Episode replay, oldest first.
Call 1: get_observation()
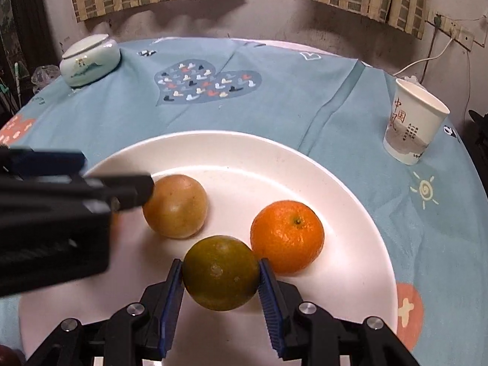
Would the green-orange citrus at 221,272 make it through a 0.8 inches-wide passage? Nope
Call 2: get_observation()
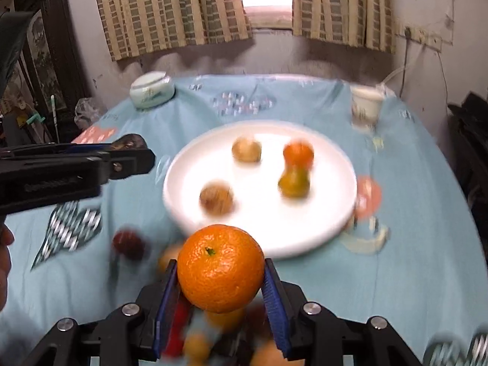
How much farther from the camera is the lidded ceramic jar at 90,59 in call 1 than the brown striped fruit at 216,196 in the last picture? 2.4 inches
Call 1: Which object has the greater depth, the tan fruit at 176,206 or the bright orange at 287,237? The tan fruit
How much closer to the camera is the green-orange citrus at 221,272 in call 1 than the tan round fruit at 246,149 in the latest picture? 9.2 inches
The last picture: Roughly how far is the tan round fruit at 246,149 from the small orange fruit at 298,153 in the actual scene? Around 3.0 inches
